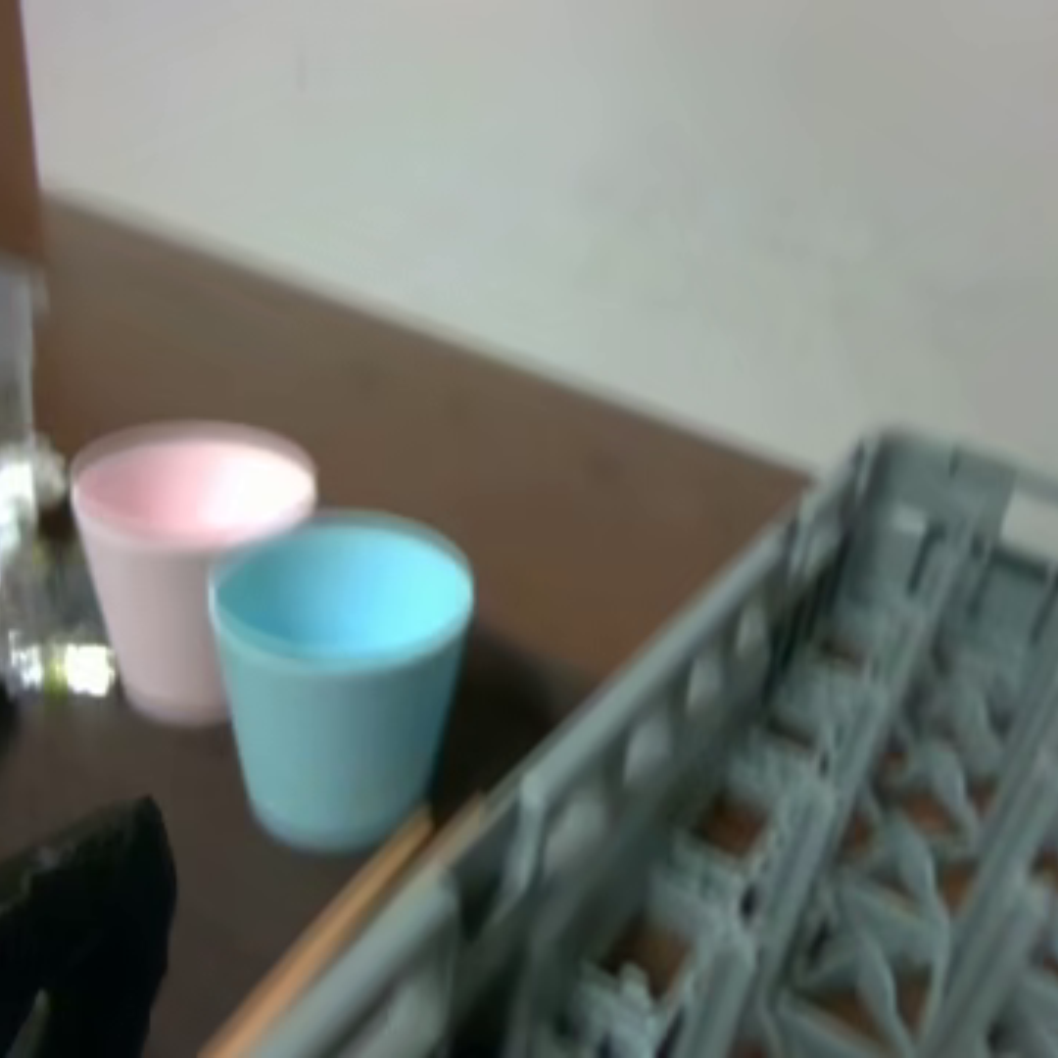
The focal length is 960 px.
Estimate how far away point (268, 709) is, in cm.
26.8
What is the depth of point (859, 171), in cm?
57.4
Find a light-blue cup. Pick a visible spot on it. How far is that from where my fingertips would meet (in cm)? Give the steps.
Where the fingertips would meet: at (656, 874), depth ≈ 9.5 cm
Light-blue cup: at (345, 598), depth ≈ 32.0 cm
Forward = object depth - fingertip depth = 32.0 - 9.5 = 22.5 cm
Right of the fingertips ≈ -10.5 cm
Down from the fingertips ≈ -1.0 cm
Total distance = sqrt(forward^2 + right^2 + down^2) = sqrt(22.5^2 + (-10.5)^2 + (-1.0)^2) = 24.8 cm
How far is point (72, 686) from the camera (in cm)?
34.2
